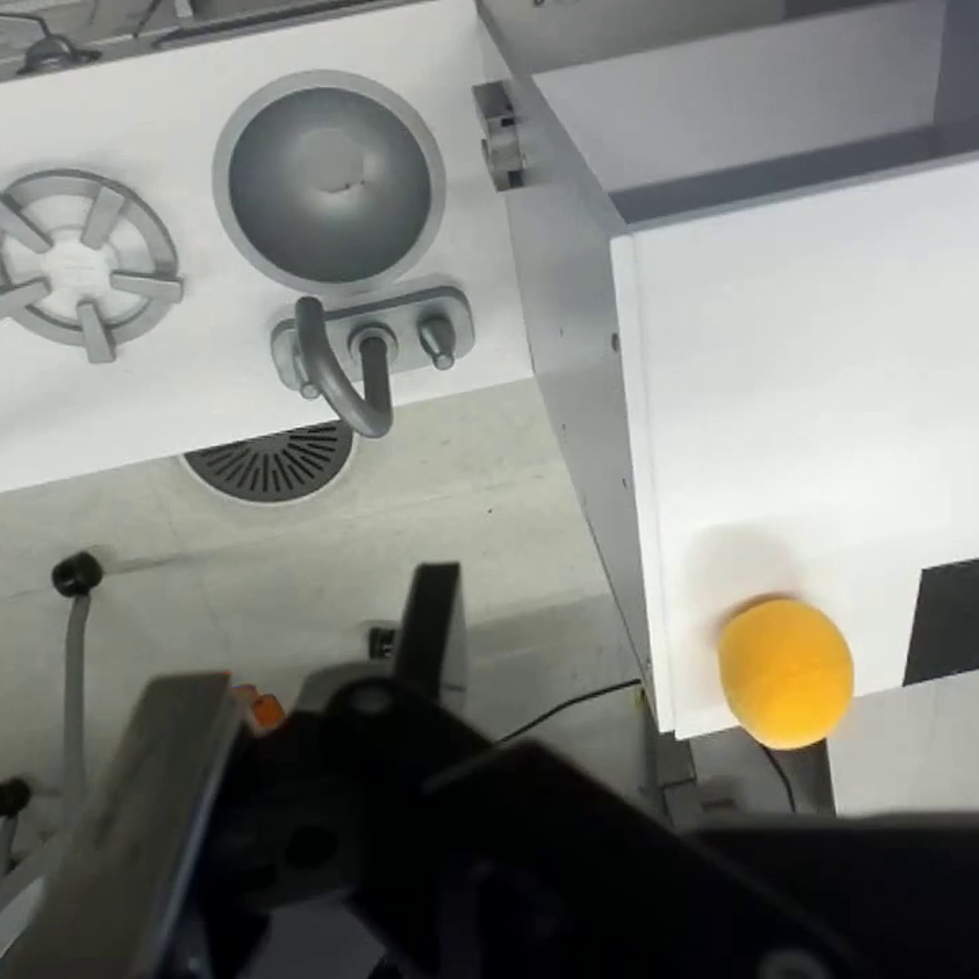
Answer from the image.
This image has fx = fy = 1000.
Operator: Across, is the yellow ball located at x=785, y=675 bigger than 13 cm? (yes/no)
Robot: No
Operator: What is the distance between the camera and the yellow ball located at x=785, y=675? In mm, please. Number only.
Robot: 457
